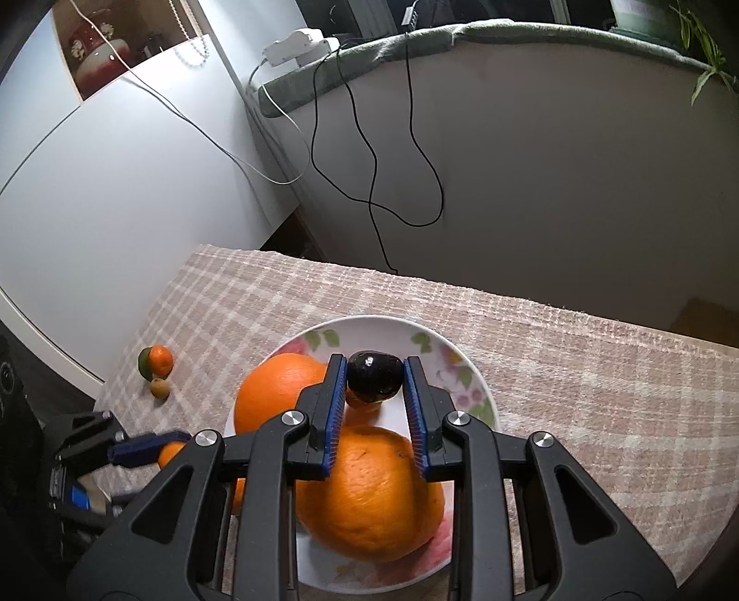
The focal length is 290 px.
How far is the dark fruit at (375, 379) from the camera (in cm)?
12.5
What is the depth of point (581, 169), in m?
0.30
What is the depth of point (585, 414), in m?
0.13
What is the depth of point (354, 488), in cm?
8.6
